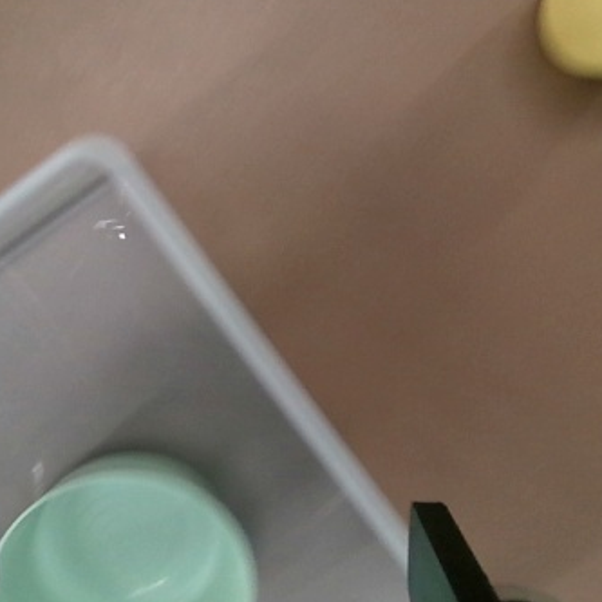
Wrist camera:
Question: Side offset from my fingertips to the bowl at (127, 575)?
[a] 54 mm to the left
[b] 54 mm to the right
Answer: [a]

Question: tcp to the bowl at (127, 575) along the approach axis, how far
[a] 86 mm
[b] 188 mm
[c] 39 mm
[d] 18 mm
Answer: [b]

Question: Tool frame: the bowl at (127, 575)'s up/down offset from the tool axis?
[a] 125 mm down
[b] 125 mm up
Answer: [a]

